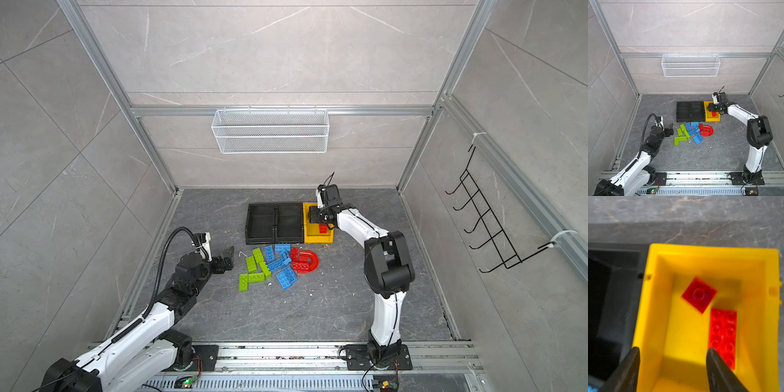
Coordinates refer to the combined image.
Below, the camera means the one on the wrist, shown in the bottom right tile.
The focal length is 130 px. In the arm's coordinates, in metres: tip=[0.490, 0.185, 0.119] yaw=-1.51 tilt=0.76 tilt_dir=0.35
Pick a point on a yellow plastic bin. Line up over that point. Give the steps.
Yellow plastic bin: pixel (651, 304)
Going straight down, the gripper lands at: (689, 335)
Gap right in the image ≈ -0.026 m
Gap up in the image ≈ 0.036 m
Image right, in the arm's axes = (cos(yaw), sin(yaw)) = (cos(-1.51), sin(-1.51)) = (0.061, -0.998)
Image up, in the arm's axes = (-sin(yaw), cos(yaw)) = (0.998, 0.061)
Move = gap right × image right + gap up × image up = -0.026 × (0.061, -0.998) + 0.036 × (0.998, 0.061) = (0.034, 0.028) m
Target = tip + move = (0.490, 0.185) + (0.034, 0.028) = (0.524, 0.213) m
Distance to move = √(0.034² + 0.028²) = 0.044 m
Already lined up (within 0.02 m)? 0.044 ≥ 0.02, so no
